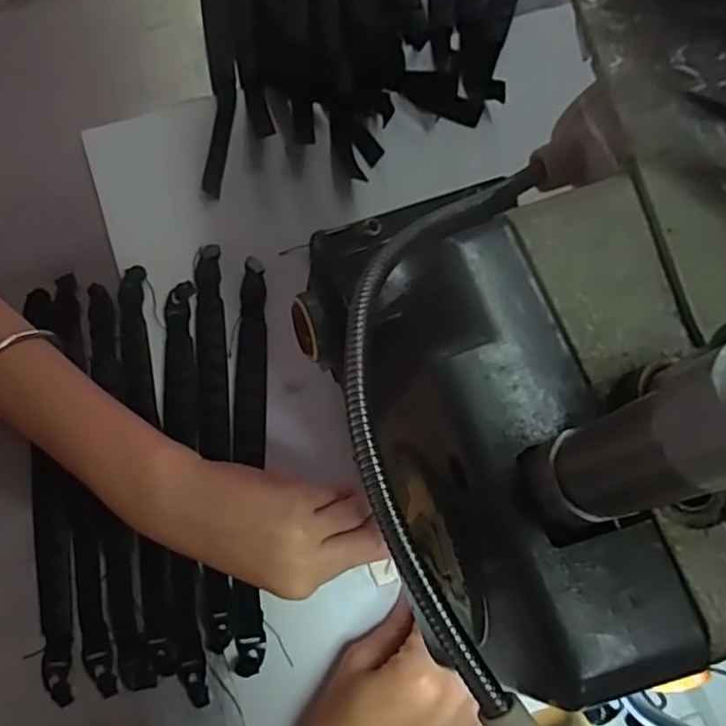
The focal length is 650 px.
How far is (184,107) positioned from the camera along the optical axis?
437 mm

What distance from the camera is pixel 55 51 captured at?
43.8cm

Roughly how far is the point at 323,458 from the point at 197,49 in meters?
0.29

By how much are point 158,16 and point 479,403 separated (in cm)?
42.9

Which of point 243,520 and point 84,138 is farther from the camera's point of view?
point 84,138

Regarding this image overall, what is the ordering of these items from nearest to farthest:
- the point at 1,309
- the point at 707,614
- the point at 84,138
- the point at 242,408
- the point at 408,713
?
the point at 707,614
the point at 408,713
the point at 1,309
the point at 242,408
the point at 84,138

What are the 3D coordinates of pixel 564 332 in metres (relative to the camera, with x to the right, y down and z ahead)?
(0.042, -0.005, 0.153)

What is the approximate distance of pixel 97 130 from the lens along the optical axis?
1.379 feet

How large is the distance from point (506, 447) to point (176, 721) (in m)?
0.27

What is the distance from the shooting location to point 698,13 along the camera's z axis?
6.54 inches

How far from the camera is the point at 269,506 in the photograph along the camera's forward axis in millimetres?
286

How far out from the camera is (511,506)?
0.14m

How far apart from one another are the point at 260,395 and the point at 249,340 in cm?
3.5

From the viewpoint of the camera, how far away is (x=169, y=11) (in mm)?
462

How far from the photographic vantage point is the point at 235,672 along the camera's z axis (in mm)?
315

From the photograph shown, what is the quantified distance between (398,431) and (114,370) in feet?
0.86

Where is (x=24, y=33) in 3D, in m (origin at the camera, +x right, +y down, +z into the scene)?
(-0.231, -0.220, 0.439)

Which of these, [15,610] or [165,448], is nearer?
[165,448]

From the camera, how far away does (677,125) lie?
0.17m

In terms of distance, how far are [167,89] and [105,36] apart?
61mm

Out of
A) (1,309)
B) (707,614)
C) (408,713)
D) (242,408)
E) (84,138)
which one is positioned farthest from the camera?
(84,138)

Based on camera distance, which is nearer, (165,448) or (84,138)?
(165,448)

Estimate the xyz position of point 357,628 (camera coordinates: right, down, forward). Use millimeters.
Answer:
(-3, 144, 336)
